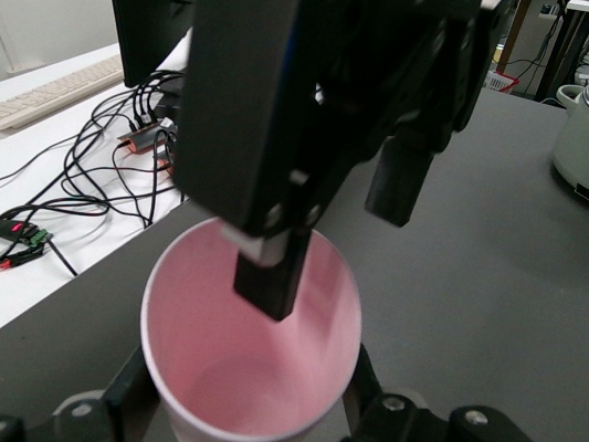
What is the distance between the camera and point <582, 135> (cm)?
69.1
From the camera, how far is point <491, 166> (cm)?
78.3
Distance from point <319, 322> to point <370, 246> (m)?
0.458
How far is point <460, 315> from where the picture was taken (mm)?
529
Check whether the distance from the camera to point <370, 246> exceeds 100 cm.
No
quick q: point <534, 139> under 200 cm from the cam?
Yes
